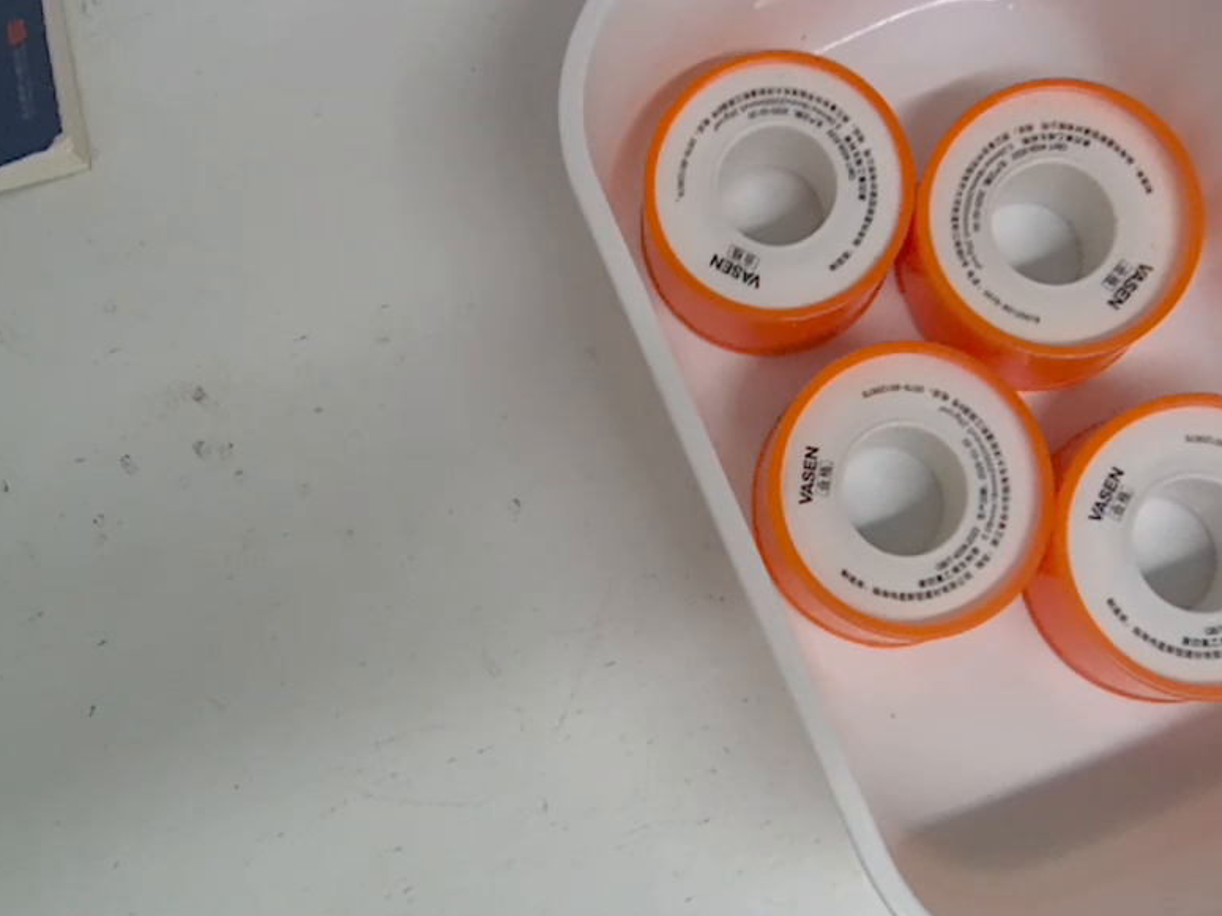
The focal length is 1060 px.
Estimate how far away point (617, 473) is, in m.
0.29
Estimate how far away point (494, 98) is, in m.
0.31
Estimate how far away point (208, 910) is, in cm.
28.7
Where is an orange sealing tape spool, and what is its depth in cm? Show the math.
Pixel: (779, 158)
Endpoints: (770, 351), (783, 52)
Apparent span = sqrt((783 - 770)^2 + (351 - 52)^2) = 299 px
True span: about 7.4 cm
Distance = focal length * true span / apparent span = 1060 * 7.4 / 299 = 26.2 cm
